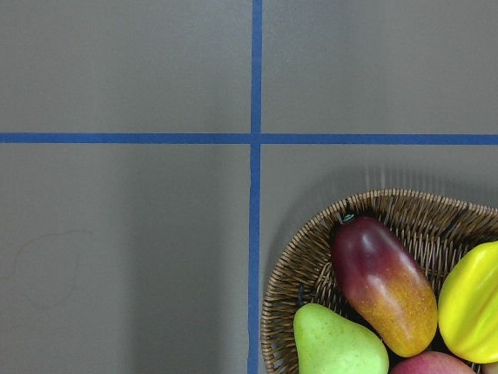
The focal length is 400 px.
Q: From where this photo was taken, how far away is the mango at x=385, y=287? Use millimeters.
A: 316
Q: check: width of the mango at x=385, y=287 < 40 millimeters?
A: no
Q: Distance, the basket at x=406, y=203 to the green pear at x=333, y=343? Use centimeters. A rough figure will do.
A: 13
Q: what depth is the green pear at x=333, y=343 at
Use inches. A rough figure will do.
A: 12
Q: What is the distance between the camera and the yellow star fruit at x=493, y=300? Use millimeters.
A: 316
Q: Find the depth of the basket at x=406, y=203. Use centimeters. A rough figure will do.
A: 35
